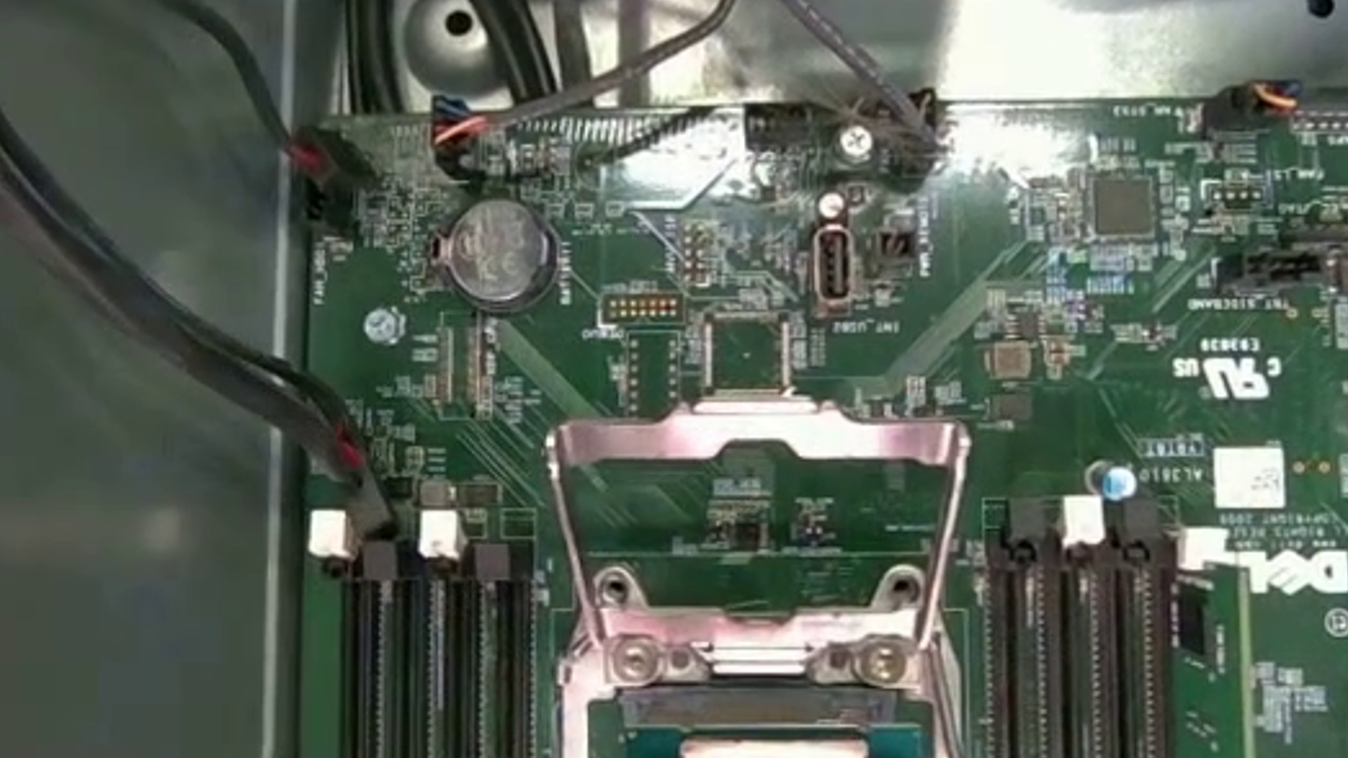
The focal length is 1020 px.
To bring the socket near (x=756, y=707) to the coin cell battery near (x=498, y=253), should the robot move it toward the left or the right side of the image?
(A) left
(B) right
(A)
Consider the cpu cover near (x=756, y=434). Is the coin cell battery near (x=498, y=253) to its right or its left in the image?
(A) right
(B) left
(B)
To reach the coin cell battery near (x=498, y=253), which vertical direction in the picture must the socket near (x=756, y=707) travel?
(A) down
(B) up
(B)
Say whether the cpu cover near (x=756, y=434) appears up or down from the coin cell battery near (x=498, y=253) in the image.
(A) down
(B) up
(A)
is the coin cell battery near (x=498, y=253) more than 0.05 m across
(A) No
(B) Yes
(A)
